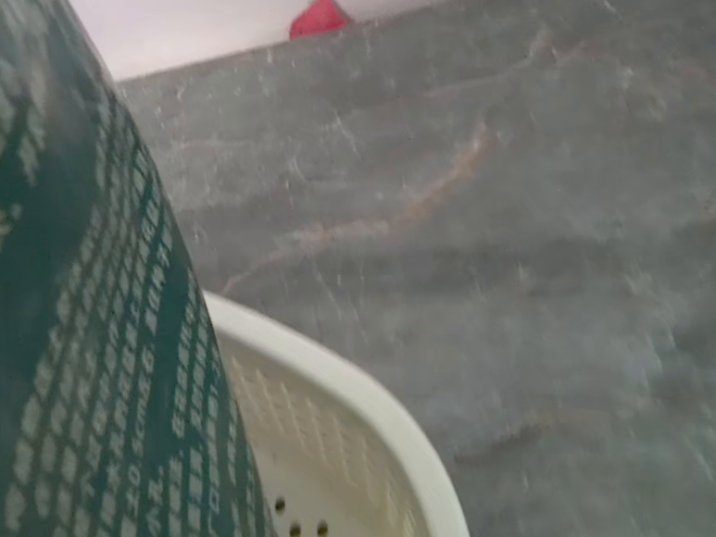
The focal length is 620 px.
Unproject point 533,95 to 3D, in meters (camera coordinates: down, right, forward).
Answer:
(-0.087, 0.088, 0.368)

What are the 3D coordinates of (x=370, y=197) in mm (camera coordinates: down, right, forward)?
(-37, 3, 354)

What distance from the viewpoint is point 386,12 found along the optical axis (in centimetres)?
43.6

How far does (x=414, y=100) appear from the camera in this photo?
38.0cm

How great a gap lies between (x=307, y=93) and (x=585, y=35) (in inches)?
6.06

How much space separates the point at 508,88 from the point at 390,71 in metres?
0.068

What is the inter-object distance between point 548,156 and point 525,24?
0.298 ft

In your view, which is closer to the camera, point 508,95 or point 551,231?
point 551,231

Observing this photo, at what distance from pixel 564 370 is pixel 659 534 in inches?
2.50

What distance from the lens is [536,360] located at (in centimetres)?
29.9

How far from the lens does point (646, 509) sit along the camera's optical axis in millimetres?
265

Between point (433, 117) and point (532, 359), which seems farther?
point (433, 117)

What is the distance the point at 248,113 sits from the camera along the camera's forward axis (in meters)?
0.402

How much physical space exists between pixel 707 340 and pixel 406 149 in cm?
15.8

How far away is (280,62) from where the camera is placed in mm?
419

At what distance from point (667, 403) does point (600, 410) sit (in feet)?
0.076

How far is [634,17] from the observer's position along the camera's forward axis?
38.2cm

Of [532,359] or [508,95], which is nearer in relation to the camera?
[532,359]

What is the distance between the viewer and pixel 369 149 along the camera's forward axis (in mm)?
369

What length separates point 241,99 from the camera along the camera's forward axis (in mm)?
410

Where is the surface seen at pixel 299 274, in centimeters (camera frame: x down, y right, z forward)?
(0.3, -3.4, 33.8)
